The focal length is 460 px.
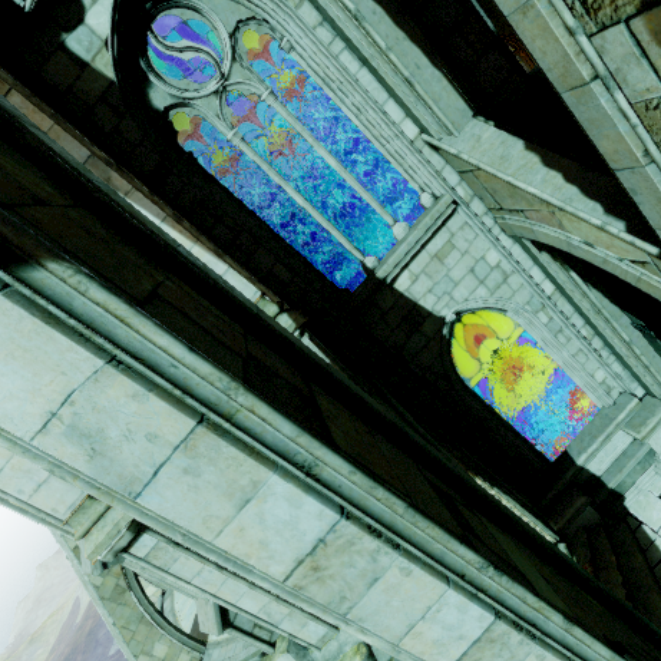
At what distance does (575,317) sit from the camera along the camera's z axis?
8.84 metres

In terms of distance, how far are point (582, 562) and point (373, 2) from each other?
423 inches

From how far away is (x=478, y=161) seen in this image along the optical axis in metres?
6.67

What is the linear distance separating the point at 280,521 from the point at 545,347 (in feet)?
27.6

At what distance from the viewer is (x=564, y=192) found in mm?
5941

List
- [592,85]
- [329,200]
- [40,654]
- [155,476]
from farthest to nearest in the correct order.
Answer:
[40,654] → [329,200] → [592,85] → [155,476]

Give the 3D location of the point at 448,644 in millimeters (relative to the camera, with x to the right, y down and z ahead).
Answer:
(687, 1819, 2634)

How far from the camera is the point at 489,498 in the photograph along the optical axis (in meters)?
4.73

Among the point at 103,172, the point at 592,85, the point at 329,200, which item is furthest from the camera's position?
the point at 329,200

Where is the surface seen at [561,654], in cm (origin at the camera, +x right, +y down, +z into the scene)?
(152, 212, 294)

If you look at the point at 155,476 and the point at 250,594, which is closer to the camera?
the point at 155,476

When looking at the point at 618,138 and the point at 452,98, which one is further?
the point at 452,98

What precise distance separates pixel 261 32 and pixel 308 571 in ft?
24.2

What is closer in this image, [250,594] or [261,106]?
[250,594]

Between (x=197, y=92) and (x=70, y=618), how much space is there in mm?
88015

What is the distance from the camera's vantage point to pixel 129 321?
2.00 meters

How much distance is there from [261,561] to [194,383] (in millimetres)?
928

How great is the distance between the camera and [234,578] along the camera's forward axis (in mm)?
8207

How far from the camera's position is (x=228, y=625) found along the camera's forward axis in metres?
8.94

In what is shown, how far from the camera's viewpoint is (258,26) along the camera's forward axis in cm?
688

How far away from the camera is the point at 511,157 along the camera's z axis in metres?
6.48

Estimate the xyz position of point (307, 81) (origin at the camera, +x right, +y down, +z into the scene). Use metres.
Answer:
(-0.51, -5.77, 10.63)

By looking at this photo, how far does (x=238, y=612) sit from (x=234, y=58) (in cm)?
951
